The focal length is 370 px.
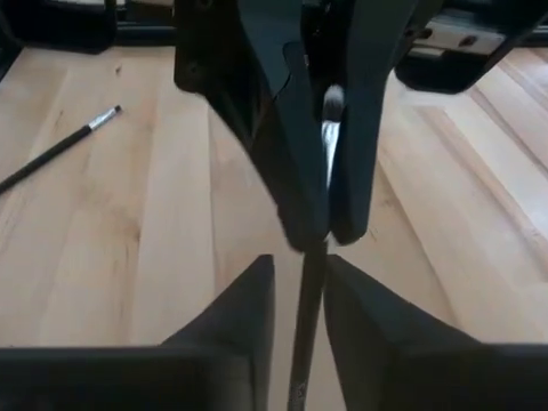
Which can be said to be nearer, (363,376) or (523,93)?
(363,376)

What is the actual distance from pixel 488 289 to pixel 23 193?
1.022ft

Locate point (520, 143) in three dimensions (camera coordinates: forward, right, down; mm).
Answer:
(336, 221, -56)

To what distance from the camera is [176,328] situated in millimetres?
197

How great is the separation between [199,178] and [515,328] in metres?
0.222

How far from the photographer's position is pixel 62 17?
12.8cm

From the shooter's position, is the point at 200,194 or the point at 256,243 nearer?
the point at 256,243

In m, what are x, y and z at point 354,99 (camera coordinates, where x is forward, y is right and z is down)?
(0.098, 0.021, -0.028)

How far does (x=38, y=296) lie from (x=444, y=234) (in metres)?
0.256

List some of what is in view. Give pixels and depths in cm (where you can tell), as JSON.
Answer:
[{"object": "dark handle", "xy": [305, 299]}, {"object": "silver ferrule", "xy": [331, 126], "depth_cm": 9.7}]

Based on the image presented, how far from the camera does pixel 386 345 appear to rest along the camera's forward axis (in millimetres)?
65

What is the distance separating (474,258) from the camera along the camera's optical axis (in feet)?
0.802

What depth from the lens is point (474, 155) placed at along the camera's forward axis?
0.319 m

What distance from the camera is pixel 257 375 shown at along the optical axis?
0.067m

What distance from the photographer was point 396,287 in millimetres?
225

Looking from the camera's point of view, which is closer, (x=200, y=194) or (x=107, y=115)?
(x=200, y=194)

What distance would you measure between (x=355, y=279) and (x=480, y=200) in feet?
0.783

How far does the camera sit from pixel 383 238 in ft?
0.820
